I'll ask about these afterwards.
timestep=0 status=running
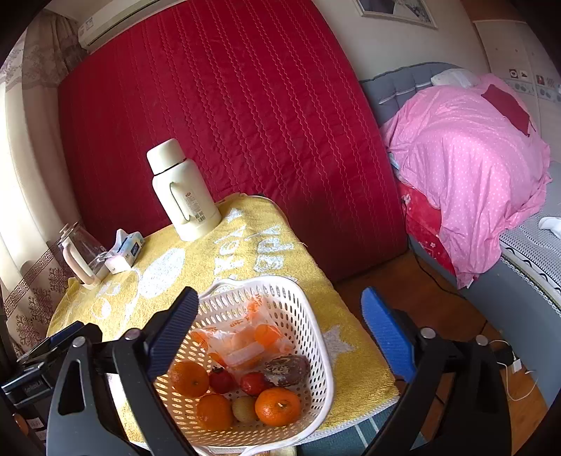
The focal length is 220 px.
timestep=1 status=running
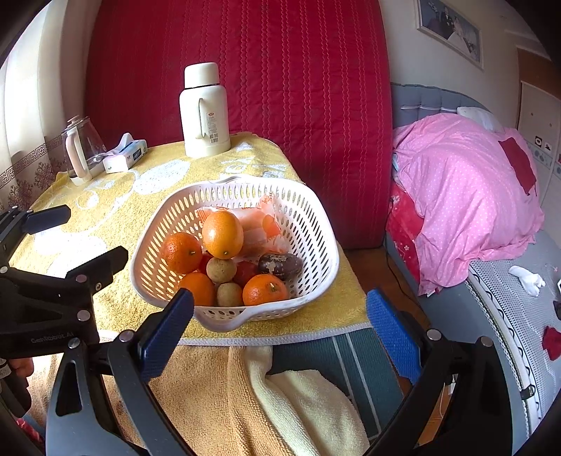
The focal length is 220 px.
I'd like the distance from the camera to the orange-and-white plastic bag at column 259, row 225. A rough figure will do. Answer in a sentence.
The depth of the orange-and-white plastic bag at column 259, row 225 is 22 cm.

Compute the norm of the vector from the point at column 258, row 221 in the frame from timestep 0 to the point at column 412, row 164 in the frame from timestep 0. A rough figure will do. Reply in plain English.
Straight-line distance, the point at column 258, row 221 in the frame from timestep 0 to the point at column 412, row 164 in the frame from timestep 0: 94 cm.

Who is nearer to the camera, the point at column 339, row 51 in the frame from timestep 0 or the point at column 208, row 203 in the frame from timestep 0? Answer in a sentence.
Of the point at column 339, row 51 in the frame from timestep 0 and the point at column 208, row 203 in the frame from timestep 0, the camera is closer to the point at column 208, row 203 in the frame from timestep 0.

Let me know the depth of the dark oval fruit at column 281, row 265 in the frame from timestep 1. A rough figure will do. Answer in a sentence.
Relative to the camera, the dark oval fruit at column 281, row 265 in the frame from timestep 1 sits at a depth of 20 cm.

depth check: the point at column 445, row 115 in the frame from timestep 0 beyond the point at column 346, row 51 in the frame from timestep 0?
no

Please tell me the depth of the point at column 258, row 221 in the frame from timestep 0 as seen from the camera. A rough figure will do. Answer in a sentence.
The distance between the lens and the point at column 258, row 221 in the frame from timestep 0 is 49 cm.

